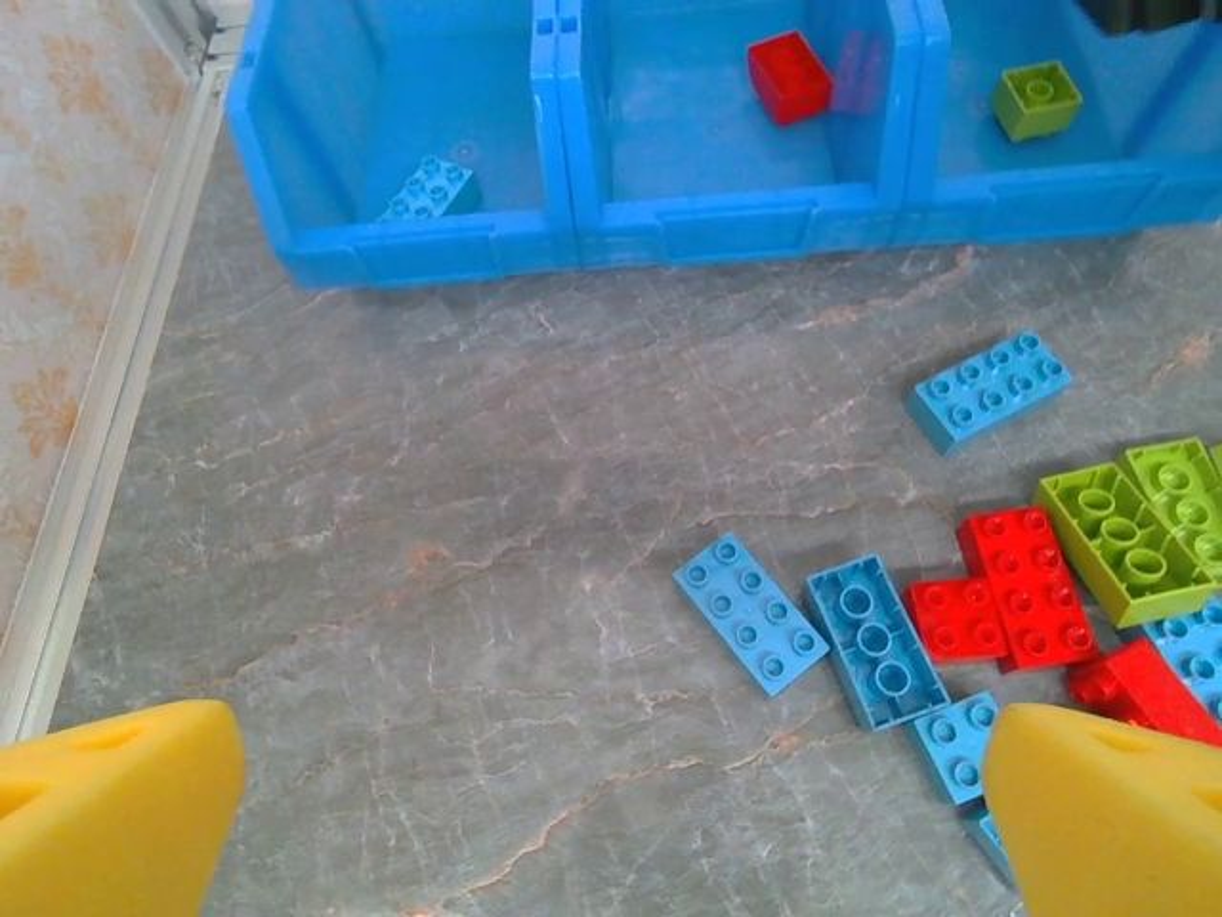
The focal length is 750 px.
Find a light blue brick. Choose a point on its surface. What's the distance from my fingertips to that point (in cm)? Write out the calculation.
Where the fingertips would meet: pixel (611, 738), depth ≈ 9.4 cm
Light blue brick: pixel (760, 625), depth ≈ 30.8 cm
Ahead = object depth - fingertip depth = 30.8 - 9.4 = 21.4 cm
Right of the fingertips ≈ 6.4 cm
Down from the fingertips ≈ 3.3 cm
Straight-line distance = √(ahead² + right² + down²) = √(21.4² + 6.4² + 3.3²) = 22.6 cm
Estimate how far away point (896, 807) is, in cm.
29.2
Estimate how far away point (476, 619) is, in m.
0.341
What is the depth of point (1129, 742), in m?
0.079
